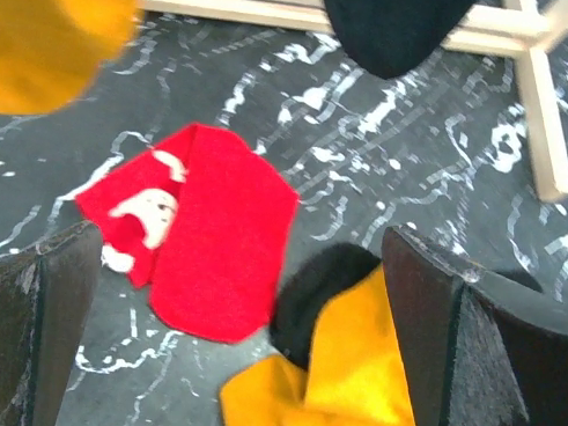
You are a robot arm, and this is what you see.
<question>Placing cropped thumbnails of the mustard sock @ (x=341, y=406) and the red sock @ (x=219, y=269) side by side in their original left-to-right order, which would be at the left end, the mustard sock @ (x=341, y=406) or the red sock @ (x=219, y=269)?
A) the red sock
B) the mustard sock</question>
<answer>A)</answer>
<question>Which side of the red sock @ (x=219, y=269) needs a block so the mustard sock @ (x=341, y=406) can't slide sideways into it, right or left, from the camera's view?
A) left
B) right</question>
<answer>B)</answer>
